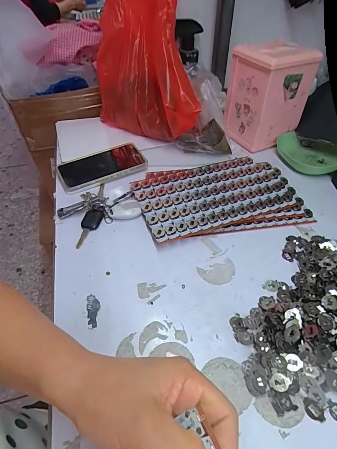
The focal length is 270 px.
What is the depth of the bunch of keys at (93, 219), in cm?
46.4
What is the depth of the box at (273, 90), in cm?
57.2
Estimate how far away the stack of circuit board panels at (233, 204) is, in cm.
48.5
